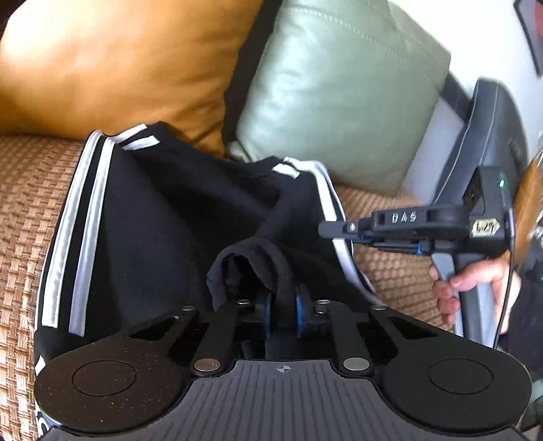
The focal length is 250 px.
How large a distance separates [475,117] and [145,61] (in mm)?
906

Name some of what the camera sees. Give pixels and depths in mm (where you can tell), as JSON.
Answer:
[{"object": "leather-look orange cushion", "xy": [112, 64], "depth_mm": 197}, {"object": "woven tan sofa", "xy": [31, 190]}]

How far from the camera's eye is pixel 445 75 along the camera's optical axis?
39.9cm

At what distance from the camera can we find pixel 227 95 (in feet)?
1.115

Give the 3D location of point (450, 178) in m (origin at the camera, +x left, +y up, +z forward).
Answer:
(-0.559, 0.167, 0.685)

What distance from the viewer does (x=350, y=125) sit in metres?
0.377

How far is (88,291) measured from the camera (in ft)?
0.364

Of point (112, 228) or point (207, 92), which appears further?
point (207, 92)

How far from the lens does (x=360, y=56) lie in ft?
1.022

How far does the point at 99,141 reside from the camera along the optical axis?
18.3 cm

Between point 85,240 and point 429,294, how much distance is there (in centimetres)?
40.8

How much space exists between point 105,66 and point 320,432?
34.7 centimetres

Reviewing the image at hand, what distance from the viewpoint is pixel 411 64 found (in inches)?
13.46

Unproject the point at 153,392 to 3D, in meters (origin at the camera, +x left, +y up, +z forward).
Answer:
(0.030, -0.039, 0.047)

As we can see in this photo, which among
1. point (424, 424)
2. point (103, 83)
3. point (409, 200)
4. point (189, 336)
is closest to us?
point (424, 424)

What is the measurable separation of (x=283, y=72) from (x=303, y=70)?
30 millimetres

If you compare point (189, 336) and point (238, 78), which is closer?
point (189, 336)

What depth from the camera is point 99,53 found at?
181 millimetres
